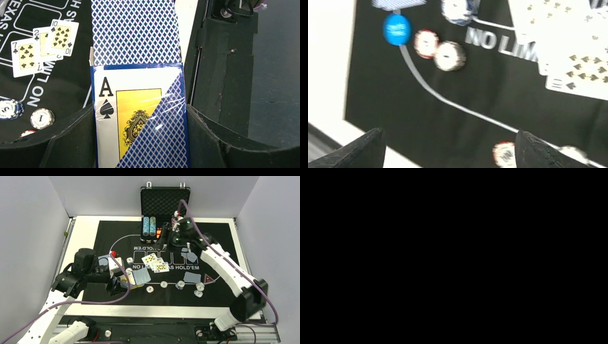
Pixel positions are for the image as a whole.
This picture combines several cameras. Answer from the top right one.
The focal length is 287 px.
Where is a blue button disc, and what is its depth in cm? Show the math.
Position in the image: (396, 28)
Opposite edges: (397, 14), (397, 46)
Apparent span = 46 - 14 = 32 px
True span ~ 5.1 cm
Depth = focal length * true span / apparent span = 287 * 5.1 / 32 = 45.7 cm
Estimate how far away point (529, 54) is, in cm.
35.4
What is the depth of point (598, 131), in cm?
32.0
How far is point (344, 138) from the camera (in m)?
0.604
